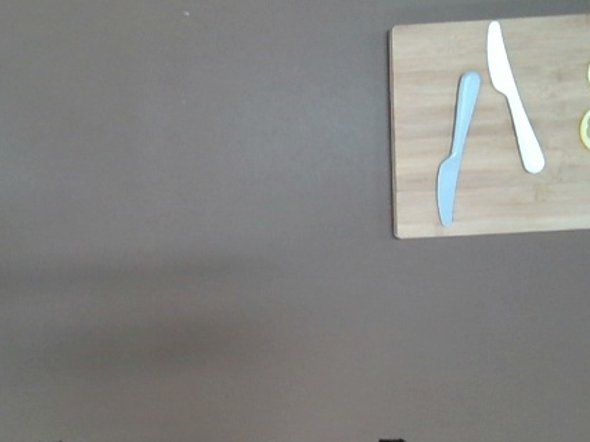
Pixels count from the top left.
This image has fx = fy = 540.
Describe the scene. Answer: A light wooden board lies at the upper right of a plain grey-brown surface, running out of view on the right. Two knives, one light blue and one white, rest on it, and parts of round yellow-rimmed items show at the right edge. The rest of the surface is mostly empty, with soft darker shadows at the lower left.
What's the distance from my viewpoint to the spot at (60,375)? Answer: 635 millimeters, roughly.
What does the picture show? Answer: It shows a blue knife and a white knife on a wooden board, set on a grey-brown surface.
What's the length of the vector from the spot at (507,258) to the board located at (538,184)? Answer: Somewhere around 93 millimeters.
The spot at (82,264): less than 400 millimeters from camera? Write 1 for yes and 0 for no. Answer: 0
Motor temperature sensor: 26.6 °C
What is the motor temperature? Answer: The motor temperature is 26.6 °C.
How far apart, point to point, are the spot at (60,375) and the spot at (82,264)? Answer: That's roughly 144 millimeters.
